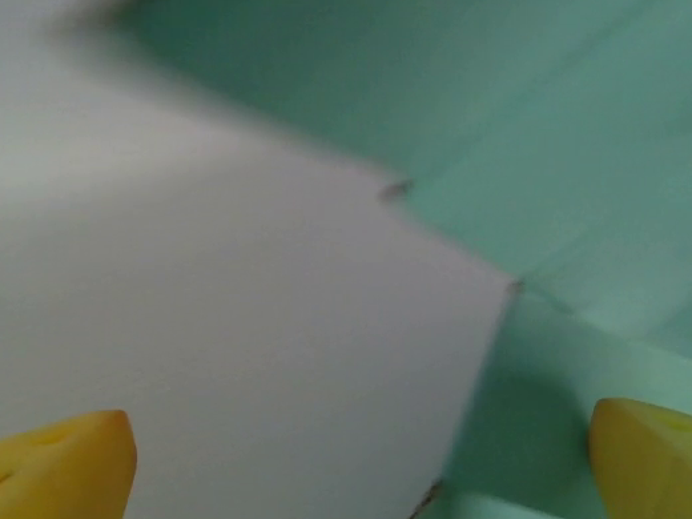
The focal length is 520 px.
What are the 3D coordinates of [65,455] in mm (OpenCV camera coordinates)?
(-41, 29, 76)

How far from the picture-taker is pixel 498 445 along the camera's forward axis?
93 millimetres

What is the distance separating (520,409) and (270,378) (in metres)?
0.092

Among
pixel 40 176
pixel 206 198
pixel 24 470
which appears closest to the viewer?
pixel 24 470

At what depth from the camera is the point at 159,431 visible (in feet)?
0.476

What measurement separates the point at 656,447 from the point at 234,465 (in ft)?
0.379

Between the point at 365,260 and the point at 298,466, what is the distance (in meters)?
0.077

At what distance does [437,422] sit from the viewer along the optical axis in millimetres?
201

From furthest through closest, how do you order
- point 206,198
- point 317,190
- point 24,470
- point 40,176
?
point 317,190 > point 206,198 > point 40,176 > point 24,470

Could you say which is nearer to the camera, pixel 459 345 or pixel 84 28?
pixel 84 28

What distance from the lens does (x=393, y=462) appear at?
185mm

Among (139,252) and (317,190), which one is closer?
(139,252)

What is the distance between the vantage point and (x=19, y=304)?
0.133 meters

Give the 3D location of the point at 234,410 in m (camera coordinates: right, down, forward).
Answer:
(-0.034, 0.045, 0.159)

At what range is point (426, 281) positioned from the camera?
0.706 feet

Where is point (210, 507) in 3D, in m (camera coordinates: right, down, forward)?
(-0.038, 0.070, 0.148)

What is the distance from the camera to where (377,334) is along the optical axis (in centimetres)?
19.5

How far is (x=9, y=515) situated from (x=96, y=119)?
12.3 cm

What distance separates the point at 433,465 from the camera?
0.639 feet

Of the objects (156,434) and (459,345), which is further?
(459,345)

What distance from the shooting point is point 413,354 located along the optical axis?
0.664ft

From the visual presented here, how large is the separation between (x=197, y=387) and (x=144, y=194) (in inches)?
2.38

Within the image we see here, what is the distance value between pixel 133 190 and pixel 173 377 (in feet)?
0.187
